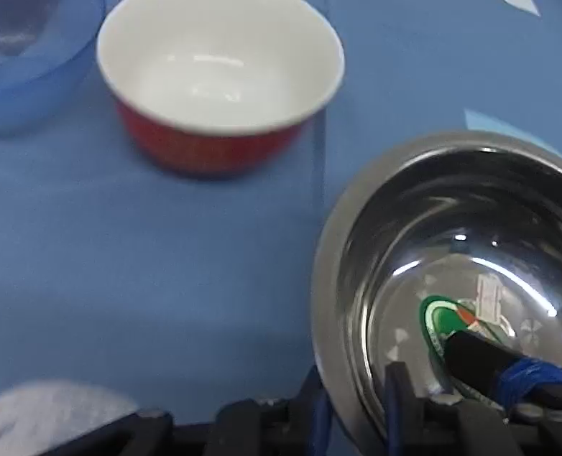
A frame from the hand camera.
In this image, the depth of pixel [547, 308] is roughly 19.1 cm.
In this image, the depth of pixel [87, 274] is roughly 21.2 cm.
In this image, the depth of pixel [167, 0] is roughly 23.9 cm.
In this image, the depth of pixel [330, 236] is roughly 15.1 cm.
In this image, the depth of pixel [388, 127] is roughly 29.1 cm.
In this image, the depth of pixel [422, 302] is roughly 18.9 cm.
